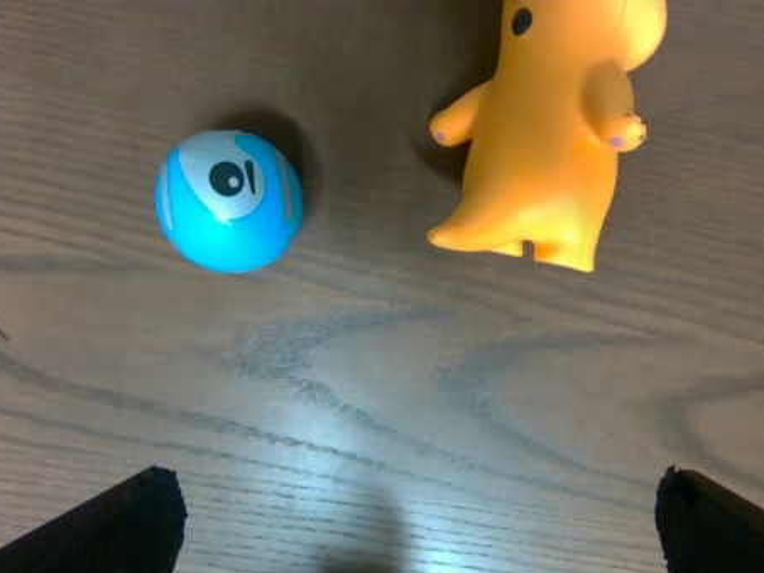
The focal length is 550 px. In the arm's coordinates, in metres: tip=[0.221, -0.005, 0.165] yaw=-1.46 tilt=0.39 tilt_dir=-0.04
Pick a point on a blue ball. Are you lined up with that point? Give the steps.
Blue ball: pixel (229, 186)
Going straight down, the gripper lands at: (389, 348)
Offset right in the image: about -0.063 m
Offset up in the image: about 0.069 m
Image right, in the arm's axes = (cos(yaw), sin(yaw)) = (cos(-1.46), sin(-1.46)) = (0.111, -0.994)
Image up, in the arm's axes = (-sin(yaw), cos(yaw)) = (0.994, 0.111)
Move = offset right * image right + offset up * image up = -0.063 * (0.111, -0.994) + 0.069 * (0.994, 0.111) = (0.062, 0.070) m
New position = tip + move = (0.221, -0.005) + (0.062, 0.070) = (0.283, 0.065) m
Distance to move = sqrt(0.062^2 + 0.070^2) = 0.094 m
Lined up (within 0.02 m)? 0.094 >= 0.02, so no
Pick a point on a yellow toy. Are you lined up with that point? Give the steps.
Yellow toy: pixel (548, 120)
Going straight down, the gripper lands at: (389, 348)
Offset right in the image: about 0.057 m
Offset up in the image: about 0.095 m
Image right, in the arm's axes = (cos(yaw), sin(yaw)) = (cos(-1.46), sin(-1.46)) = (0.111, -0.994)
Image up, in the arm's axes = (-sin(yaw), cos(yaw)) = (0.994, 0.111)
Move = offset right * image right + offset up * image up = 0.057 * (0.111, -0.994) + 0.095 * (0.994, 0.111) = (0.101, -0.046) m
New position = tip + move = (0.221, -0.005) + (0.101, -0.046) = (0.322, -0.051) m
Distance to move = sqrt(0.101^2 + (-0.046)^2) = 0.111 m
Lined up (within 0.02 m)? 0.111 >= 0.02, so no
